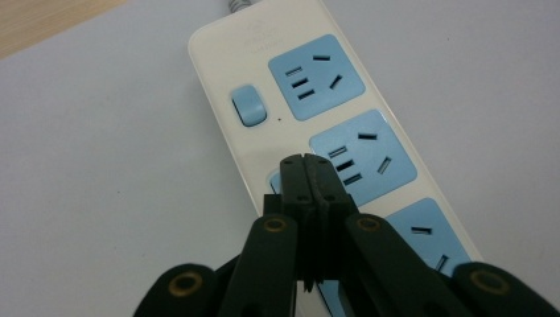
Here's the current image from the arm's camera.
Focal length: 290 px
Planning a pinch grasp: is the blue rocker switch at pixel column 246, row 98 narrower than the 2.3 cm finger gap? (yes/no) Yes
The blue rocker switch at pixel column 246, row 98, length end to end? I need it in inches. 0.7
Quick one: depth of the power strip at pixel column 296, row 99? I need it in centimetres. 12.5
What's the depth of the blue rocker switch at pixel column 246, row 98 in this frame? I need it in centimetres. 12.6
